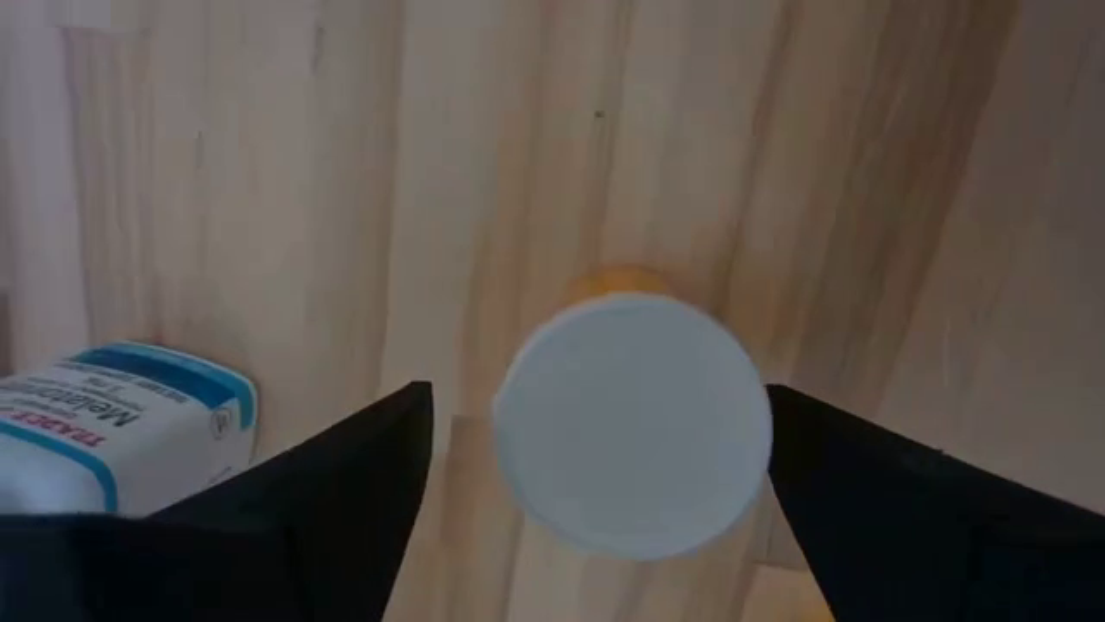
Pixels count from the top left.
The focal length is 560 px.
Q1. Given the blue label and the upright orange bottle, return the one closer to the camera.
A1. I'd say the upright orange bottle.

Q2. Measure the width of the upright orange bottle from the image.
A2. It measures about 44 mm.

